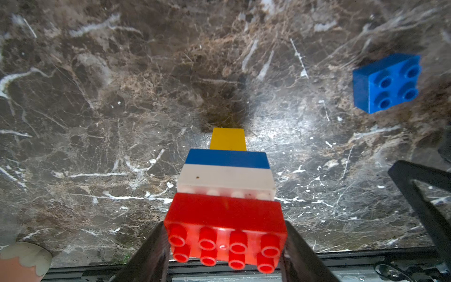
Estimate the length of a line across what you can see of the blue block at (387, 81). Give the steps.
Actual size ≈ 3.6 cm
Edge pixels: (380, 60), (395, 104)
Apparent size = √((395 - 380)² + (104 - 60)²) = 46 px
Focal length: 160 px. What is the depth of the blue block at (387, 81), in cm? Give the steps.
Distance from the camera = focal length × actual size / apparent size = 160 × 3.6 / 46 = 12.5 cm
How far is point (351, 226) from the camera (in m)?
0.235
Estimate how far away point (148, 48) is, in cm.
13.3
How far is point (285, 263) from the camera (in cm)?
8.5
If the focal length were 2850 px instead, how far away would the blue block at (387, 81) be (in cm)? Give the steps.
Distance from the camera = focal length × actual size / apparent size = 2850 × 3.6 / 46 = 223.0 cm
